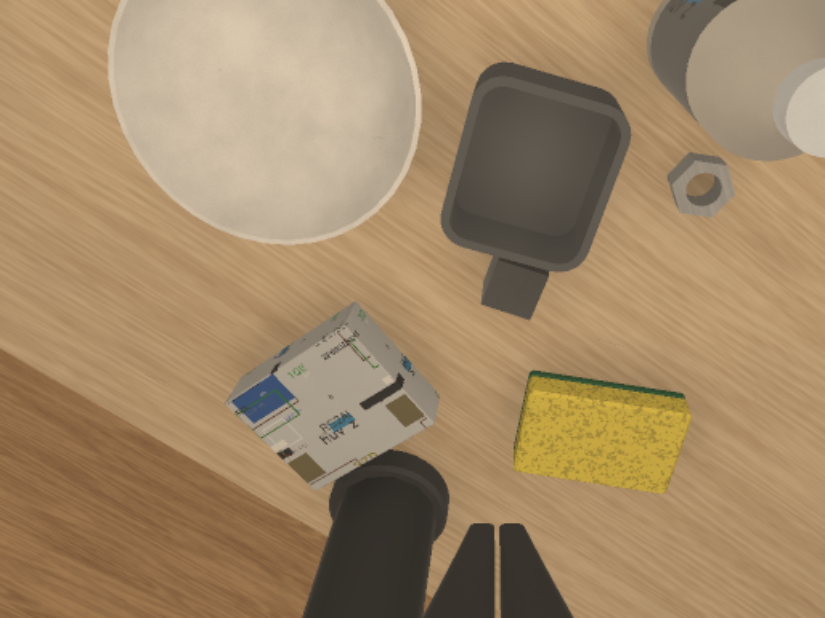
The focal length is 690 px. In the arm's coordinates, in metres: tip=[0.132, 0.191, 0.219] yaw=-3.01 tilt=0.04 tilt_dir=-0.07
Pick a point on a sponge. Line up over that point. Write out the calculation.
Sponge: pixel (601, 432)
Going straight down, the gripper lands at: (515, 130)
Offset right in the picture ≈ 0.059 m
Offset up in the picture ≈ -0.201 m
Picture right, in the arm's axes = (cos(yaw), sin(yaw)) = (cos(-3.01), sin(-3.01)) = (-0.991, -0.131)
Picture up, in the arm's axes = (-sin(yaw), cos(yaw)) = (0.131, -0.991)
Move = offset right * picture right + offset up * picture up = 0.059 * (-0.991, -0.131) + (-0.201) * (0.131, -0.991) = (-0.085, 0.191) m
Goal = tip + move = (0.132, 0.191) + (-0.085, 0.191) = (0.047, 0.382) m
Distance to move = sqrt((-0.085)^2 + 0.191^2) = 0.209 m
Lined up before the move (within 0.02 m)? 0.209 >= 0.02, so no
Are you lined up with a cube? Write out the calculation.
Cube: pixel (512, 286)
Going straight down, the gripper lands at: (515, 130)
Offset right in the picture ≈ -0.001 m
Offset up in the picture ≈ -0.088 m
Picture right, in the arm's axes = (cos(yaw), sin(yaw)) = (cos(-3.01), sin(-3.01)) = (-0.991, -0.131)
Picture up, in the arm's axes = (-sin(yaw), cos(yaw)) = (0.131, -0.991)
Move = offset right * picture right + offset up * picture up = -0.001 * (-0.991, -0.131) + (-0.088) * (0.131, -0.991) = (-0.011, 0.087) m
Goal = tip + move = (0.132, 0.191) + (-0.011, 0.087) = (0.121, 0.278) m
Distance to move = sqrt((-0.011)^2 + 0.087^2) = 0.088 m
Lined up (within 0.02 m)? 0.088 >= 0.02, so no
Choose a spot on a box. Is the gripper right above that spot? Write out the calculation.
Box: pixel (336, 398)
Going straight down, the gripper lands at: (515, 130)
Offset right in the picture ≈ -0.117 m
Offset up in the picture ≈ -0.172 m
Picture right, in the arm's axes = (cos(yaw), sin(yaw)) = (cos(-3.01), sin(-3.01)) = (-0.991, -0.131)
Picture up, in the arm's axes = (-sin(yaw), cos(yaw)) = (0.131, -0.991)
Move = offset right * picture right + offset up * picture up = -0.117 * (-0.991, -0.131) + (-0.172) * (0.131, -0.991) = (0.093, 0.186) m
Goal = tip + move = (0.132, 0.191) + (0.093, 0.186) = (0.225, 0.377) m
Distance to move = sqrt(0.093^2 + 0.186^2) = 0.208 m
Lined up (within 0.02 m)? 0.208 >= 0.02, so no
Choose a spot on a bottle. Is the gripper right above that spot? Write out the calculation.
Bottle: pixel (766, 68)
Going straight down, the gripper lands at: (515, 130)
Offset right in the picture ≈ 0.089 m
Offset up in the picture ≈ 0.060 m
Picture right, in the arm's axes = (cos(yaw), sin(yaw)) = (cos(-3.01), sin(-3.01)) = (-0.991, -0.131)
Picture up, in the arm's axes = (-sin(yaw), cos(yaw)) = (0.131, -0.991)
Move = offset right * picture right + offset up * picture up = 0.089 * (-0.991, -0.131) + 0.060 * (0.131, -0.991) = (-0.080, -0.071) m
Goal = tip + move = (0.132, 0.191) + (-0.080, -0.071) = (0.052, 0.120) m
Distance to move = sqrt((-0.080)^2 + (-0.071)^2) = 0.107 m
Lined up (within 0.02 m)? 0.107 >= 0.02, so no
